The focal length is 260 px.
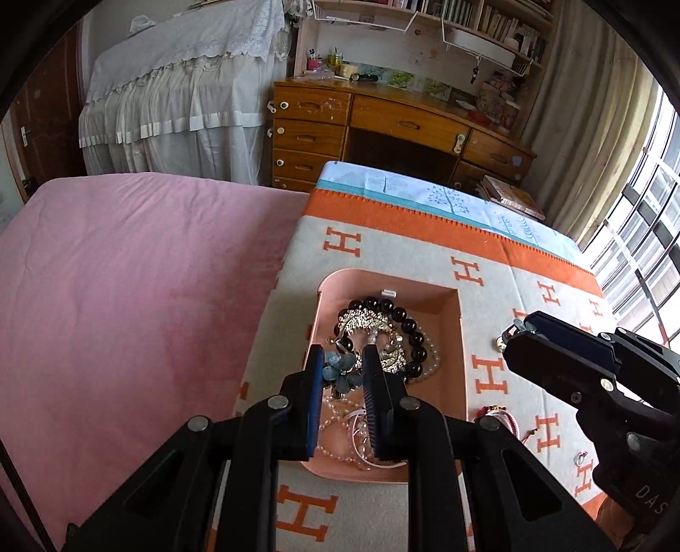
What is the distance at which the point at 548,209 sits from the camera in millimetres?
778

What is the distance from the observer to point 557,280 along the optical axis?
35.6 cm

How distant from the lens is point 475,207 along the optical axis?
0.45 meters

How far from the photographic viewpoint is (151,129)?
874mm

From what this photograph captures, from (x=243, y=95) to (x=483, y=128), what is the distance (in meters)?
1.01

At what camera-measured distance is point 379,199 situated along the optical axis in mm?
405

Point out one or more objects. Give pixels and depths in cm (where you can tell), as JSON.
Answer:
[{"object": "small ring", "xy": [580, 457]}, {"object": "blue flower earring", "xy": [338, 370], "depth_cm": 12.0}, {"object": "red cord bracelet", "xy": [502, 418]}, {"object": "black bead bracelet", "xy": [408, 323]}, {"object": "blanket", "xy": [553, 297], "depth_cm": 32.5}, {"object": "pink bed", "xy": [128, 297], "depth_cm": 36.9}]

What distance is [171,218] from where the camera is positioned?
0.50 m

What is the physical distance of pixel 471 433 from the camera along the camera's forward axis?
2.50 inches

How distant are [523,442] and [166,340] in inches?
19.48

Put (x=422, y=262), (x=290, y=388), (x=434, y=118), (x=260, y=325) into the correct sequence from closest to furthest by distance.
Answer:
(x=290, y=388) < (x=260, y=325) < (x=422, y=262) < (x=434, y=118)

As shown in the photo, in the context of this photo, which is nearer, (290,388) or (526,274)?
(290,388)

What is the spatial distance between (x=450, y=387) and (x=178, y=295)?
1.399 feet

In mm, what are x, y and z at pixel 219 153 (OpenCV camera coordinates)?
(-563, -636, 1027)

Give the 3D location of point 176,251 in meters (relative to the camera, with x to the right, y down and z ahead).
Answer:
(-0.326, -0.073, 0.449)

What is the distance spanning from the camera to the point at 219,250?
0.46 meters

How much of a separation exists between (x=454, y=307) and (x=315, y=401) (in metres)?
0.20

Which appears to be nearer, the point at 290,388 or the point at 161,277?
the point at 290,388
